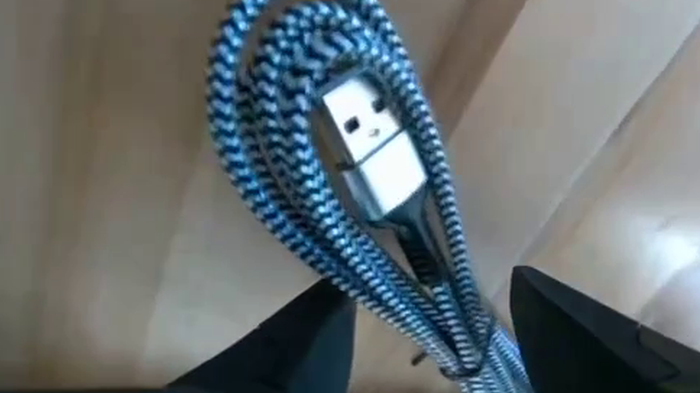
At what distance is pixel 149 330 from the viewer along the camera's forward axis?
114mm

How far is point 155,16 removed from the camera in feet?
0.248

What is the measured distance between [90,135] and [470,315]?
3.13 inches

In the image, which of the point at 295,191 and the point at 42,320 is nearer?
the point at 295,191

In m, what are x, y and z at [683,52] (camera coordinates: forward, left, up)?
(0.086, -0.066, 0.028)

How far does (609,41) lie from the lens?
0.273 feet

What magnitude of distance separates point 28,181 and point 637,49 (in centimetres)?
11.6

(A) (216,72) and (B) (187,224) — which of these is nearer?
(A) (216,72)

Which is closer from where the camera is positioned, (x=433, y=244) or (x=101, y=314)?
(x=433, y=244)

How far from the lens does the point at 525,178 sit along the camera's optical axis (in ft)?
0.326

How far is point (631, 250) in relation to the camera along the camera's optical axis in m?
0.115

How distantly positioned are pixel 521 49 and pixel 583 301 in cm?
4.8

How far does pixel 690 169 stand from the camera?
0.335 ft

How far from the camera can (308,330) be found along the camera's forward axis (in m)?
0.073

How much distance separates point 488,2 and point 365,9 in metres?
0.024

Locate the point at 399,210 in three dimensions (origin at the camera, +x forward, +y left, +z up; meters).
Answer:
(0.078, -0.009, -0.002)

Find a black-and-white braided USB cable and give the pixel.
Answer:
[344, 161]

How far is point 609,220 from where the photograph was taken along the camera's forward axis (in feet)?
0.357
